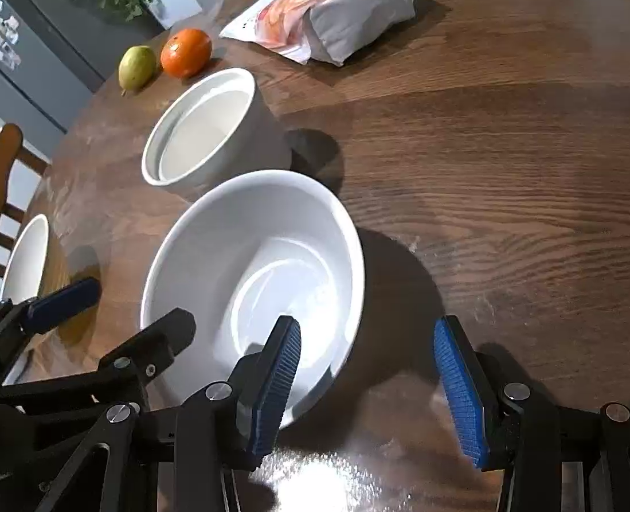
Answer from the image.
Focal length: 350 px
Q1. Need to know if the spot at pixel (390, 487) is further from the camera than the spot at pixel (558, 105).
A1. no

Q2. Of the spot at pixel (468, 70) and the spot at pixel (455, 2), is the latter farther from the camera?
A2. yes

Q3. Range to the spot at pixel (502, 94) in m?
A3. 0.176

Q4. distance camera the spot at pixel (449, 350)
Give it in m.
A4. 0.098

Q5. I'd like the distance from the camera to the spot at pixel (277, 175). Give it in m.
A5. 0.154

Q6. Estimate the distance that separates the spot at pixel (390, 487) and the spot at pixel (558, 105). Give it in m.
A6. 0.222

